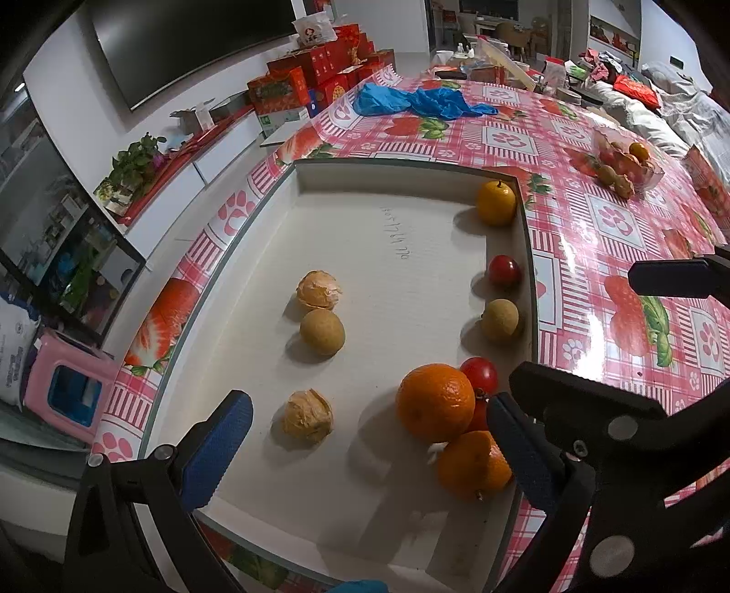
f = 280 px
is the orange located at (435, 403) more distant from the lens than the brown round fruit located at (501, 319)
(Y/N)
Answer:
N
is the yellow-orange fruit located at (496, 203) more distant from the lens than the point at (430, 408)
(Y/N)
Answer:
Y
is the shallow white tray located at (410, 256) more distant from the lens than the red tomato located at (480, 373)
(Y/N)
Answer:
Y
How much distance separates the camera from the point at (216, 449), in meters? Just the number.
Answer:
0.073
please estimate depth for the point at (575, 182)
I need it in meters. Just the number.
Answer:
0.236
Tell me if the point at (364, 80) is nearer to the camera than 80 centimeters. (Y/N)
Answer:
Y
